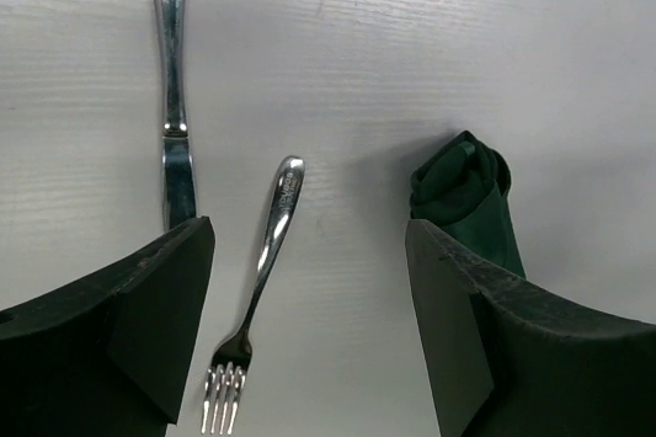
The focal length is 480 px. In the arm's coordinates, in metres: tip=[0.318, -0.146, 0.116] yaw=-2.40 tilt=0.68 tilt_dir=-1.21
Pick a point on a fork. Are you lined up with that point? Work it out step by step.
Fork: pixel (227, 376)
Going straight down, the gripper lands at: (256, 156)
Offset right in the image ≈ -0.023 m
Offset up in the image ≈ -0.131 m
Image right, in the arm's axes = (cos(yaw), sin(yaw)) = (cos(-2.40), sin(-2.40)) = (-0.737, -0.675)
Image up, in the arm's axes = (-sin(yaw), cos(yaw)) = (0.675, -0.737)
Move = offset right × image right + offset up × image up = -0.023 × (-0.737, -0.675) + (-0.131) × (0.675, -0.737) = (-0.071, 0.112) m
Target = tip + move = (0.318, -0.146) + (-0.071, 0.112) = (0.247, -0.034) m
Distance to move = √((-0.071)² + 0.112²) = 0.133 m
Lined up (within 0.02 m)? 0.133 ≥ 0.02, so no
